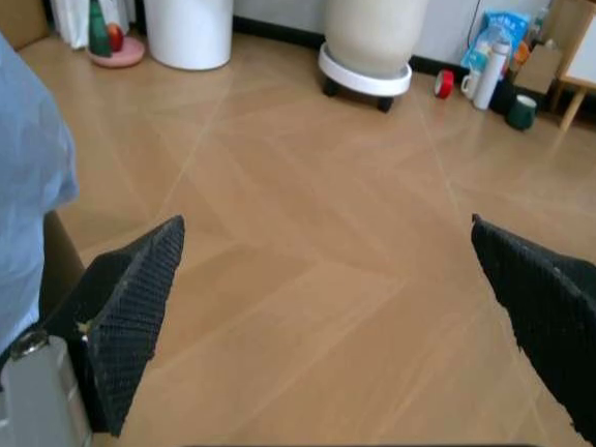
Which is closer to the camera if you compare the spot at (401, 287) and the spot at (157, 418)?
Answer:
The spot at (157, 418) is closest.
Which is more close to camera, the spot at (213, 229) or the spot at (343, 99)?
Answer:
The spot at (213, 229), I think.
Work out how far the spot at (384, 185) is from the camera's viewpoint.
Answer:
Maybe 1.04 metres.
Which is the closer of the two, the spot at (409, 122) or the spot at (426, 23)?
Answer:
Closer: the spot at (409, 122)
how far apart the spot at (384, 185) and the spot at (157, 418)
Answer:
0.78 metres or so.
